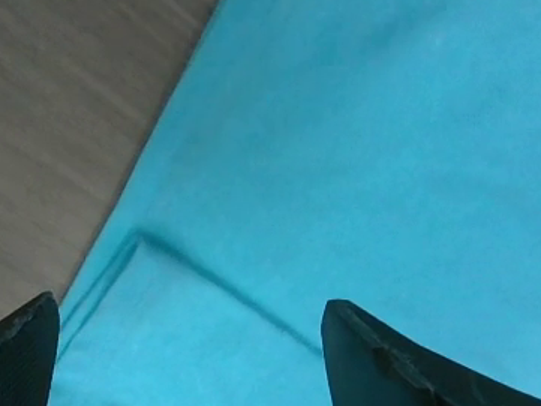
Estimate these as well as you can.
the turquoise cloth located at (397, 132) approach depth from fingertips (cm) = 8
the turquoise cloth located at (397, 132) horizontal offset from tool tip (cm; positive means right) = +7
